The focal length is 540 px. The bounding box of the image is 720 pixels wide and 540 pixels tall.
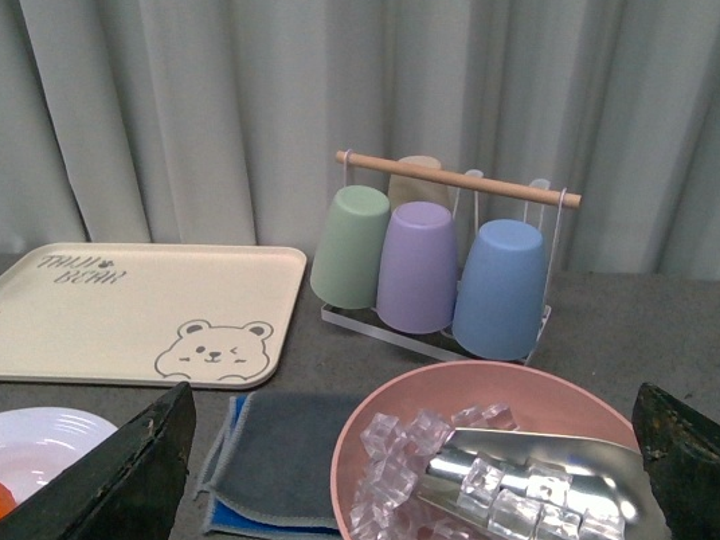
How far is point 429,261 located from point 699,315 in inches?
14.78

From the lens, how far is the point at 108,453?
0.078 meters

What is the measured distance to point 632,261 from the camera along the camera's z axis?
71.2 centimetres

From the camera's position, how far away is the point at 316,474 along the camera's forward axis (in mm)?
412

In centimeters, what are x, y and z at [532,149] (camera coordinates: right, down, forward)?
(21.2, -14.8, 65.9)

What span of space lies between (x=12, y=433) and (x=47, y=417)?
1.07 inches

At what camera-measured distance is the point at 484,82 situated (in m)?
0.629

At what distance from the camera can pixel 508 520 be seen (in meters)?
0.303

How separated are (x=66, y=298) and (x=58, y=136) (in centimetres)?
19.7

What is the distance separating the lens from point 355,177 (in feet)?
1.993

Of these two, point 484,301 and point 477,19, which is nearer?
point 484,301

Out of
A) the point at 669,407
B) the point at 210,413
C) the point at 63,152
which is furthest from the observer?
the point at 63,152

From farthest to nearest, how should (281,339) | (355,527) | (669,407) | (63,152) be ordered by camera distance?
(63,152)
(281,339)
(355,527)
(669,407)

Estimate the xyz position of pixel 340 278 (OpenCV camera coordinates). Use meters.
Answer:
(-0.019, 0.009, 0.527)

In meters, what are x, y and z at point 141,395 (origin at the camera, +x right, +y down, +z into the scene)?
(-0.209, 0.120, 0.508)

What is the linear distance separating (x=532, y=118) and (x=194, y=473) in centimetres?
53.4

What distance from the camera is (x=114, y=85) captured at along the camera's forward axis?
641mm

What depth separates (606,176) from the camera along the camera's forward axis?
0.683 m

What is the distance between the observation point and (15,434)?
1.409 ft

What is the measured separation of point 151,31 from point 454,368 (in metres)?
0.475

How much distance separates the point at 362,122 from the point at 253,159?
151 mm

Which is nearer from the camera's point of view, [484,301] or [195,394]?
[484,301]

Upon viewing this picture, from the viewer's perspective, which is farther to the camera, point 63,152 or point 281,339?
point 63,152
